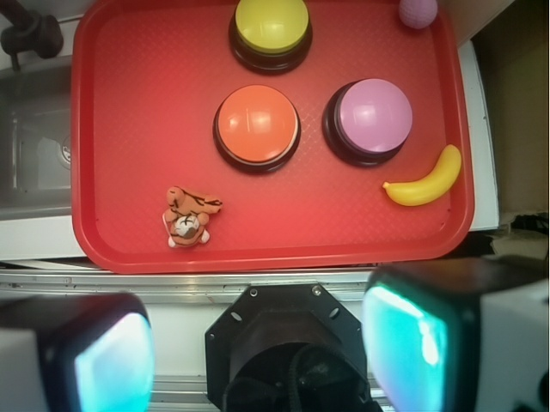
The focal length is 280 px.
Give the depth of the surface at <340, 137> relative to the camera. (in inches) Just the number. 11.0
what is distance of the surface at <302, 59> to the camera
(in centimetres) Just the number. 30.4
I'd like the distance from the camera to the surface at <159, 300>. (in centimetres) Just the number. 28.7
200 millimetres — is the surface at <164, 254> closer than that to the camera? no
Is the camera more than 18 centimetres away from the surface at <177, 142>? yes
